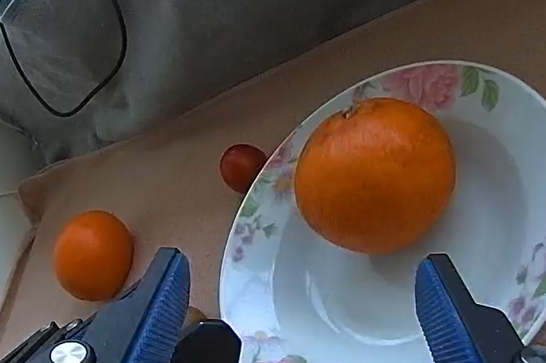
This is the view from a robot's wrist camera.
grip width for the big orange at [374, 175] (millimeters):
64
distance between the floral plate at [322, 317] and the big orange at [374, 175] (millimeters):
81
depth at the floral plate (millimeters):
220
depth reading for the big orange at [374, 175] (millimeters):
185
